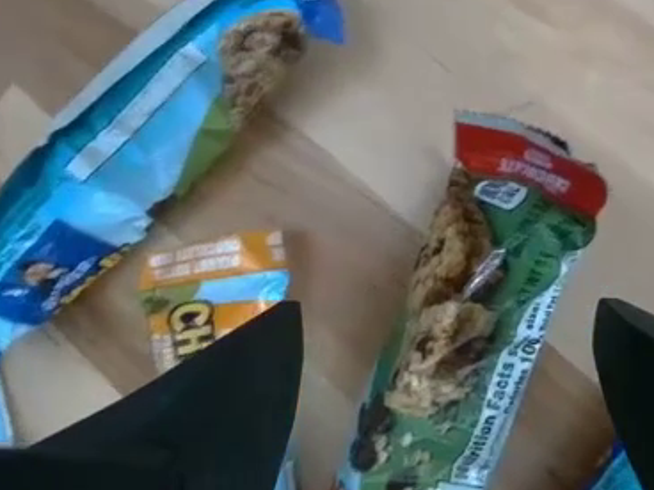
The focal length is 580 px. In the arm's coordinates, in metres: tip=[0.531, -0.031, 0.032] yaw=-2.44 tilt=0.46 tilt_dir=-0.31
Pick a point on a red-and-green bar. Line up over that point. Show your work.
Red-and-green bar: at (459, 329)
Where the gripper would land: (460, 313)
Error right in the picture ≈ 0.000 m
Error up in the picture ≈ -0.003 m
Picture right, in the arm's axes = (cos(yaw), sin(yaw)) = (cos(-2.44), sin(-2.44)) = (-0.764, -0.645)
Picture up, in the arm's axes = (-sin(yaw), cos(yaw)) = (0.645, -0.764)
Move = error right * picture right + error up * picture up = 0.000 * (-0.764, -0.645) + (-0.003) * (0.645, -0.764) = (-0.002, 0.002) m
New position = tip + move = (0.531, -0.031) + (-0.002, 0.002) = (0.529, -0.029) m
Distance to move = sqrt((-0.002)^2 + 0.002^2) = 0.003 m
Lined up already (within 0.02 m)? 0.003 < 0.02, so yes
